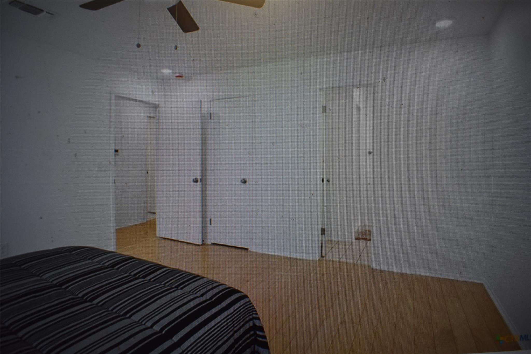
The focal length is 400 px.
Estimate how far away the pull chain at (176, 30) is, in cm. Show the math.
Edges: (176, 4), (176, 50)
Physical size: about 25.8 cm
Size in pixels = 50 - 4 = 46 px
Depth = focal length * physical size / size in pixels = 400 * 25.8 / 46 = 224.3 cm
